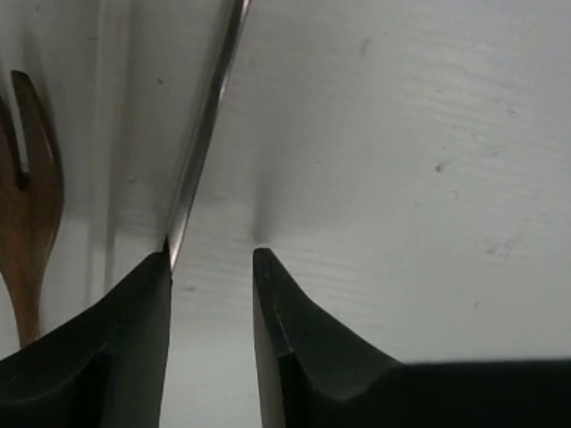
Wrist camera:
How far is the spot at pixel [48, 327] from me, looking through this camera? Round it. Answer: About 0.17 meters.
How far from the camera would you say the spot at pixel [216, 315] is? Round it. Answer: About 0.17 meters.
Which sits closer to the camera, the spot at pixel [84, 9] or the spot at pixel [547, 205], in this frame? Answer: The spot at pixel [84, 9].
How far does the spot at pixel [40, 214] lie from the point of view of this shot? Round it. Answer: About 0.14 meters.
Tell me which of the spot at pixel [304, 58] and the spot at pixel [428, 348] sits nearer to the lens. Answer: The spot at pixel [304, 58].
what is distance between the spot at pixel [216, 315] and the spot at pixel [48, 327]
Round it. Answer: About 0.05 meters.
Please determine how far apart the spot at pixel [84, 9] and the spot at pixel [428, 348] are. Round it. Answer: About 0.14 meters.
